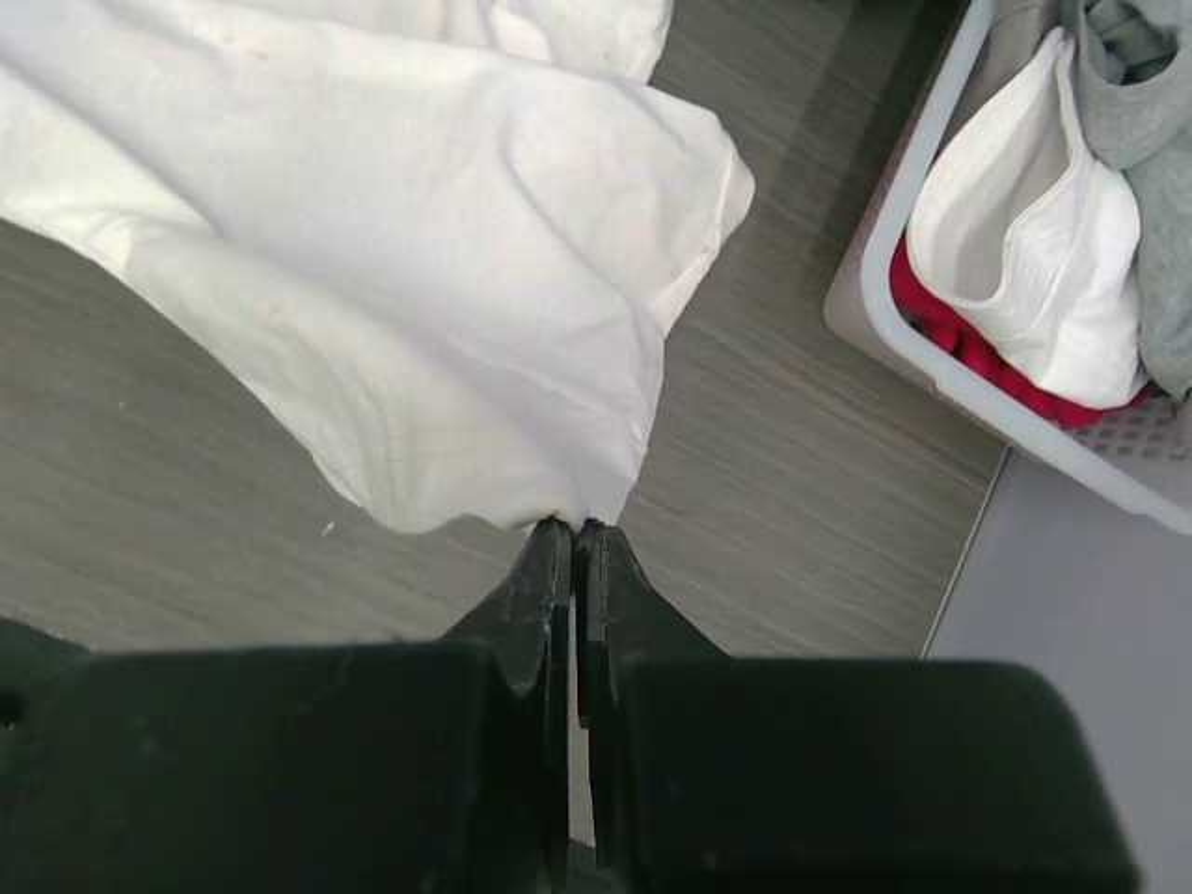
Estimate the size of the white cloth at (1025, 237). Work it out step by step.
Physical size ≈ 16.2 cm
Edges: (976, 114), (1093, 407)
Apparent size = √((1093 − 976)² + (407 − 114)²) = 315 px
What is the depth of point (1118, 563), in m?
0.436
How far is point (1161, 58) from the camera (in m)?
0.345
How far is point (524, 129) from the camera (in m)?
0.307
